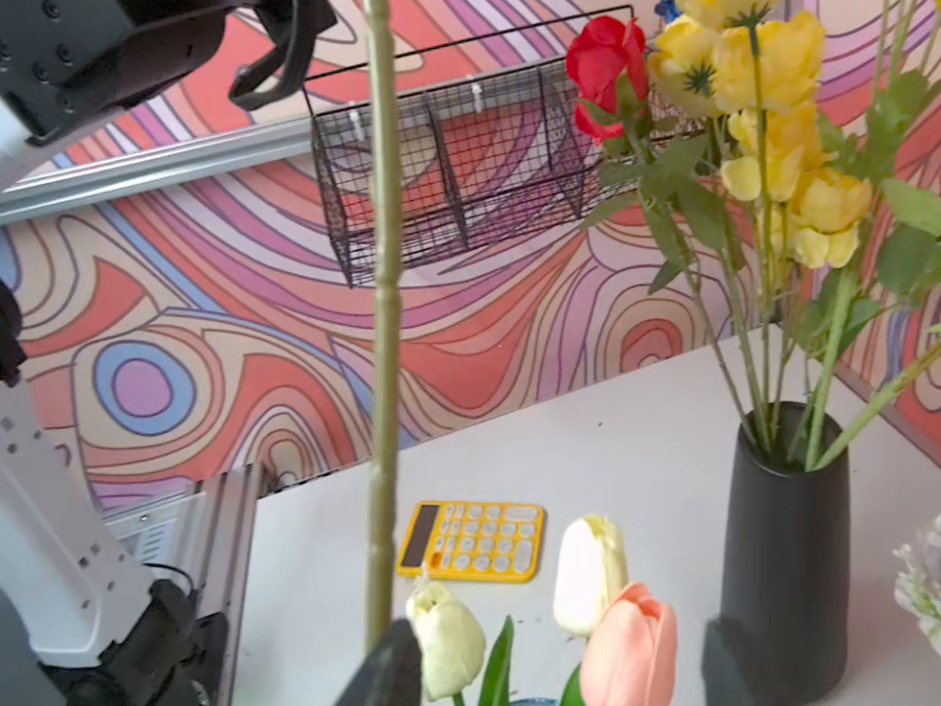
**Question:** If you covered the right half of this photo with your hand, would most of the black vase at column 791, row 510 still be visible?
**Answer:** no

**Question:** Scanning this image left to right, as in English, would you reach the black vase after or before the centre?
**Answer:** after

